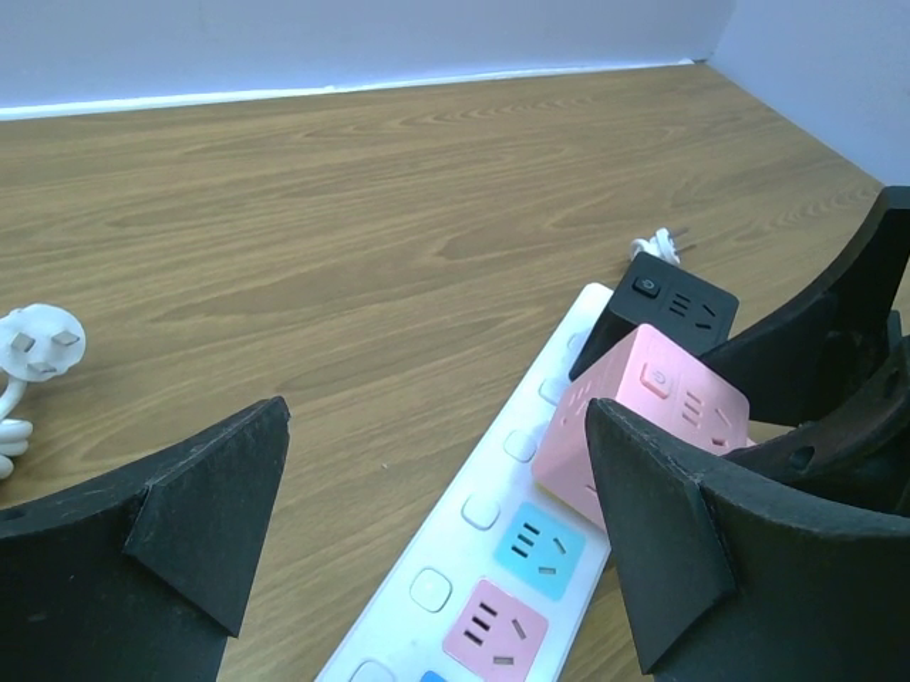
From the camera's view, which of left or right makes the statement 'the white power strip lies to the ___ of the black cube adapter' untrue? right
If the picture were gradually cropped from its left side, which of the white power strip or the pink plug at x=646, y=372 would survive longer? the pink plug
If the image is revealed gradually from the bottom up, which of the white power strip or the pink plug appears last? the pink plug
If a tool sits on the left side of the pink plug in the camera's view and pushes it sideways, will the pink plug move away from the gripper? yes
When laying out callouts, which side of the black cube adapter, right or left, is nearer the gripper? left
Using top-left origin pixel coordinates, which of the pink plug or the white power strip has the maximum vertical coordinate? the white power strip
